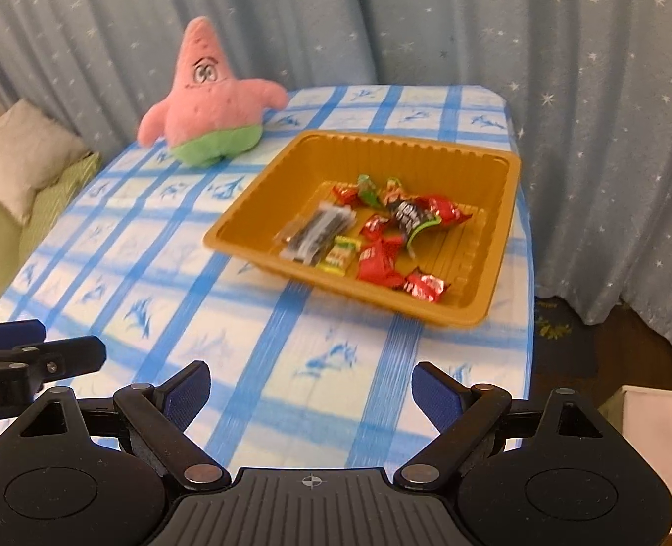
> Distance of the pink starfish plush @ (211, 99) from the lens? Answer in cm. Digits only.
49.3
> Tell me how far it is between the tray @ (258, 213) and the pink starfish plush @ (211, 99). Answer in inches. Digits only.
9.3
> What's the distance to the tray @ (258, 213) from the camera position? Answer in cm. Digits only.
40.4
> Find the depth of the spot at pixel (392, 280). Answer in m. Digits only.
0.333
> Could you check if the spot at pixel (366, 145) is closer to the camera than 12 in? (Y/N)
N
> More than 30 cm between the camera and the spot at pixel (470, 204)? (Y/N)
Y
